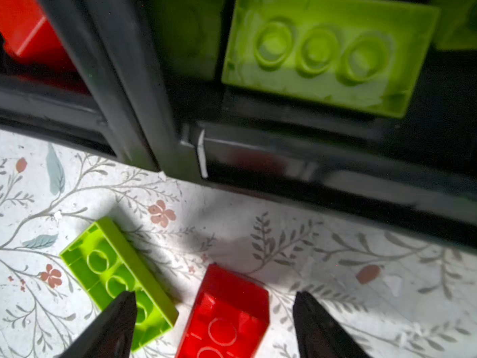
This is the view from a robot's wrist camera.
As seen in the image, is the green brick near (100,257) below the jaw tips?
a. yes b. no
b
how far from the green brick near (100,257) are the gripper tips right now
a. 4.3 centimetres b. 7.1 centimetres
b
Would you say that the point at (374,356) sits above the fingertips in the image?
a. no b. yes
a
